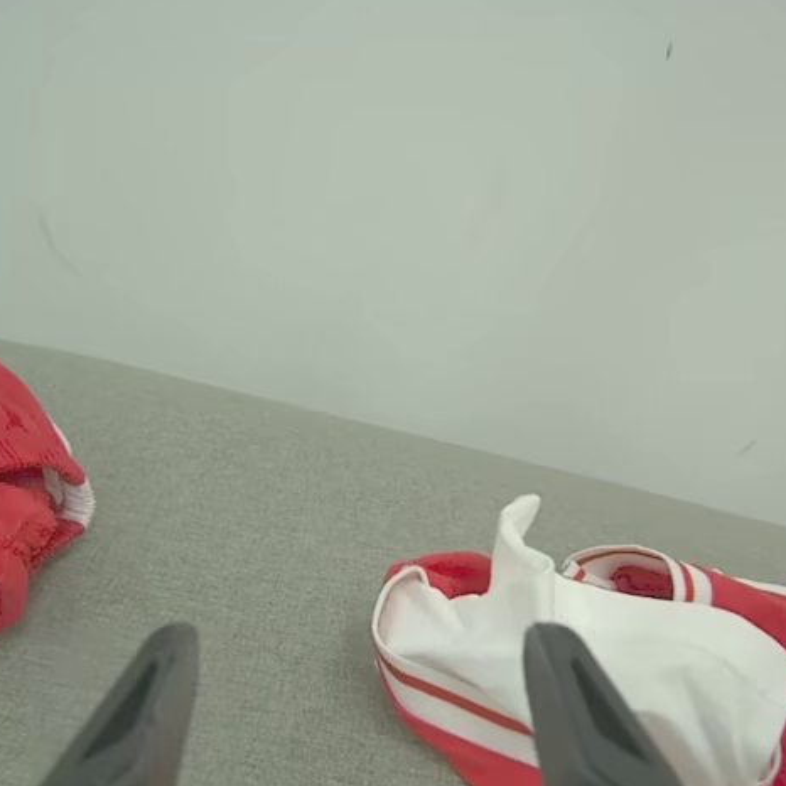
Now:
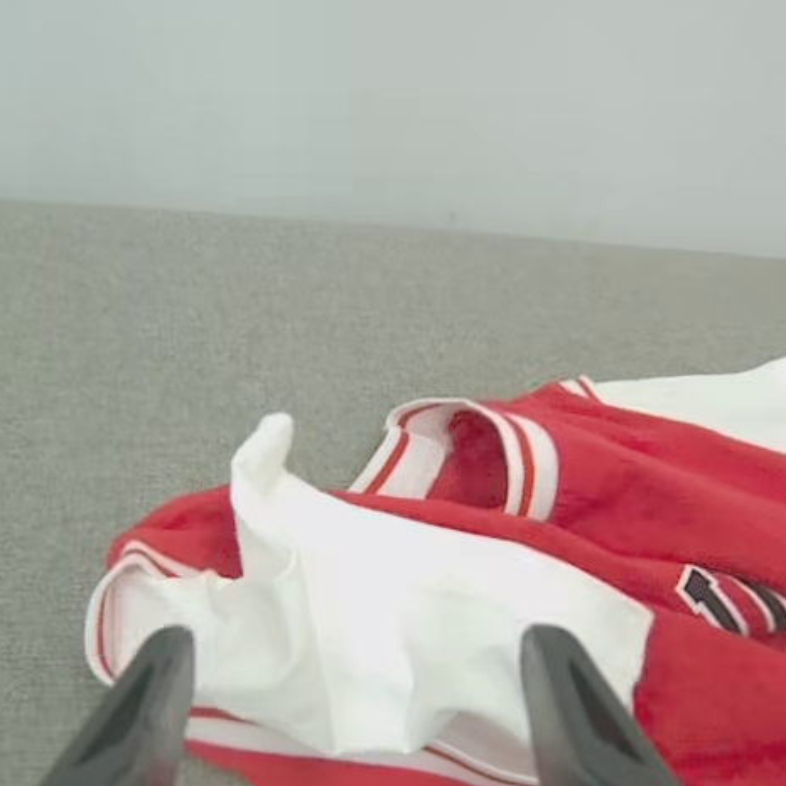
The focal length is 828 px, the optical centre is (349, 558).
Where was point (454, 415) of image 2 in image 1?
[625, 563]
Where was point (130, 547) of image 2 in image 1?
[408, 568]
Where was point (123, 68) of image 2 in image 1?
[350, 331]
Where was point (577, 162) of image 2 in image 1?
[692, 456]
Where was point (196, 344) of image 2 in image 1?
[412, 497]
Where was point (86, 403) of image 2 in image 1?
[332, 514]
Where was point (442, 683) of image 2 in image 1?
[635, 692]
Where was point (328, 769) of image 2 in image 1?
[521, 772]
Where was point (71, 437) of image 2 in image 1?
[321, 532]
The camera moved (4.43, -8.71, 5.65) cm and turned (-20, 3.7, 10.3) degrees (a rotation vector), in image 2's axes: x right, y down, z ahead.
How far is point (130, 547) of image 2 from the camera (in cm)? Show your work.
In image 1: (408, 568)
Lens distortion: small
With the camera's turn undone = (408, 568) rotated by (20, -3.7, -10.3) degrees = (330, 263)
Parallax in y = 263 - 547 = -284 px
Pixels from centre = 263 - 558 = -295 px
Depth = (focal length * move down - pixels from centre * move ahead) / parallax = (828 * (-8.71) - (-295) * 5.65) / (-284) = (-7211.88 - (-1666.75)) / (-284) = -5545.13 / (-284) = 19.5 cm
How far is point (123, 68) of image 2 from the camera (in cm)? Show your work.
In image 1: (350, 331)
Lens distortion: small
With the camera's turn undone = (350, 331) rotated by (20, -3.7, -10.3) degrees = (214, -19)
Parallax in x = 214 - 123 = 91 px
Pixels from centre = 214 - 349 = -135 px
Depth = (focal length * move right - pixels from centre * move ahead) / parallax = (828 * 4.43 - (-135) * 5.65) / 91 = (3668.04 - (-762.75)) / 91 = 4430.79 / 91 = 48.7 cm
